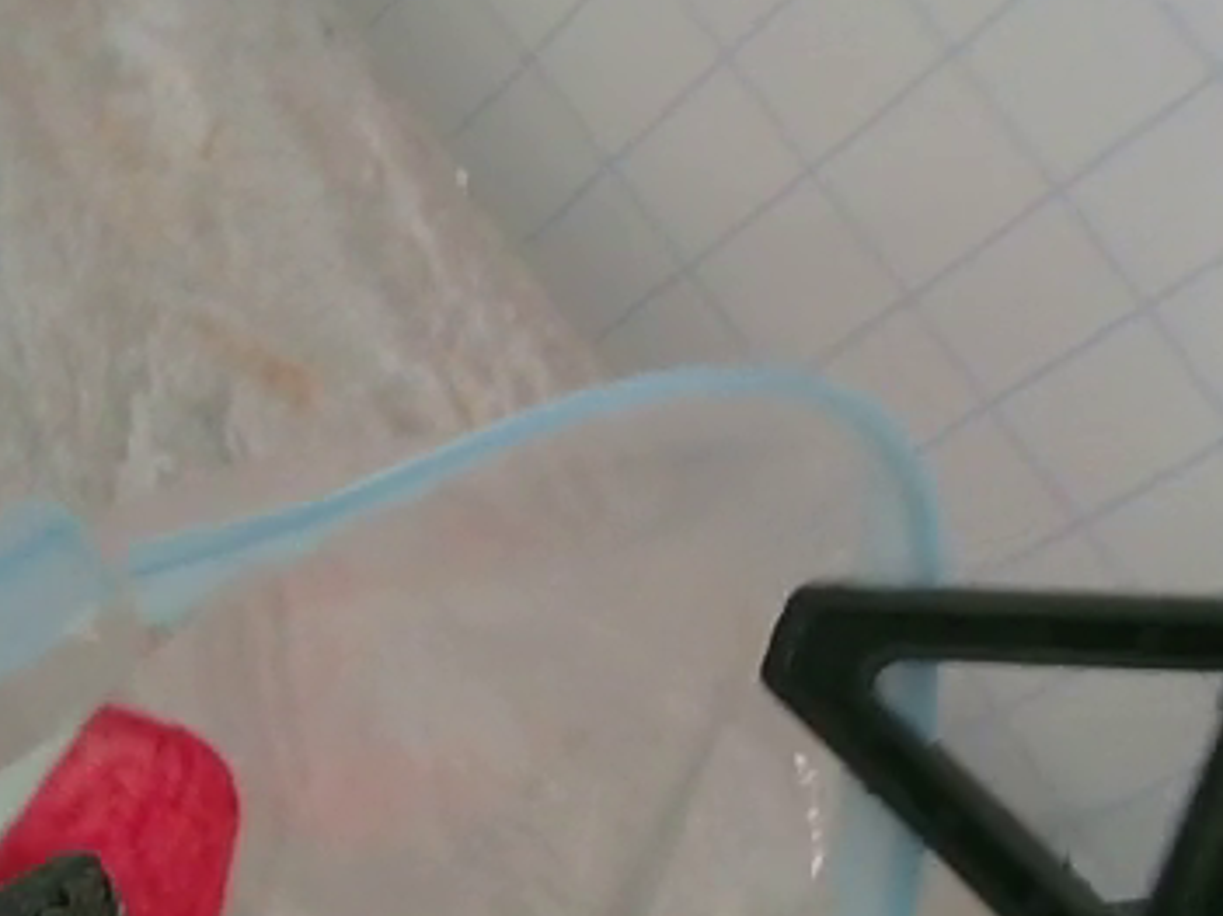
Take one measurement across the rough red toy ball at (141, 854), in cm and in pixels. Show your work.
True size ≈ 5.1 cm
Edges: (33, 799), (225, 897)
Apparent size = √((225 - 33)² + (897 - 799)²) = 216 px
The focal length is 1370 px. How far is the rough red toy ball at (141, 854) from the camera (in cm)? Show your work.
Distance = focal length × true size / apparent size = 1370 × 5.1 / 216 = 32.3 cm
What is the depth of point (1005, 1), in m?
0.592
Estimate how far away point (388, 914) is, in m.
0.430
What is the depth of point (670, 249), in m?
0.707
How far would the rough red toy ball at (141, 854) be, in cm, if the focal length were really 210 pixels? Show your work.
Distance = focal length × true size / apparent size = 210 × 5.1 / 216 = 5.0 cm
